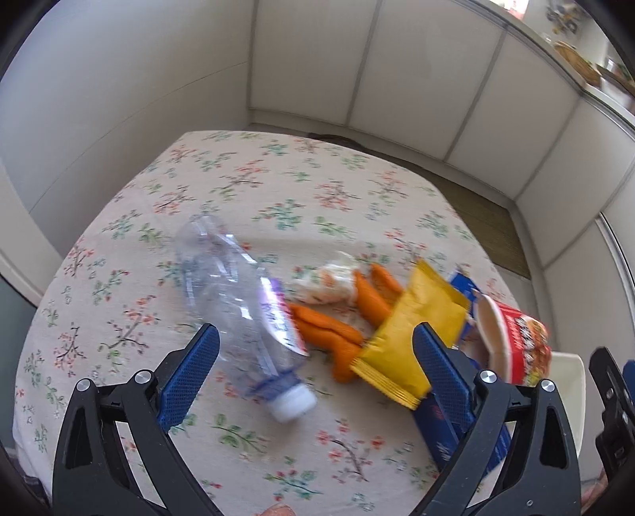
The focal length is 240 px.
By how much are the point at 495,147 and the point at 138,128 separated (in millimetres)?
1093

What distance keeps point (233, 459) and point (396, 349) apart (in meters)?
0.152

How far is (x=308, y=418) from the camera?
0.524 ft

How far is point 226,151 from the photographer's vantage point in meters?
0.314

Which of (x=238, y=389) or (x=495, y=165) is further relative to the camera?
(x=495, y=165)

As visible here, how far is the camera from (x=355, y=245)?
0.253 m

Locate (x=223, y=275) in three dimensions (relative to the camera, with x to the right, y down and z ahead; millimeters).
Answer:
(-74, 13, 183)

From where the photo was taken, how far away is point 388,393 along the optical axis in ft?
0.502

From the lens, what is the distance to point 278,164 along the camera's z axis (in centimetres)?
30.5

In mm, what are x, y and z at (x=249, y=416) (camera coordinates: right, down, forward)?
(-52, 119, 153)

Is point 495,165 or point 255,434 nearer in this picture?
point 255,434

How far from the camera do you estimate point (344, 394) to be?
0.575 feet

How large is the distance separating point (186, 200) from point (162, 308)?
0.135m

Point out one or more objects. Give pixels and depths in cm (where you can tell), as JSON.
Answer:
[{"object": "crushed clear plastic bottle", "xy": [242, 314]}, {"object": "floral tablecloth", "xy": [246, 190], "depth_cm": 27.2}, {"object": "orange peels", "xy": [326, 334], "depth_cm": 17.7}, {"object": "yellow packet", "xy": [409, 341]}]

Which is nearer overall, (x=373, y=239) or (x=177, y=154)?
(x=373, y=239)

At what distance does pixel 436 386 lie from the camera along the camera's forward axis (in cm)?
7.9

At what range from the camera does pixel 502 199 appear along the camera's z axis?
835mm

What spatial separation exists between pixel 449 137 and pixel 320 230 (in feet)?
2.537
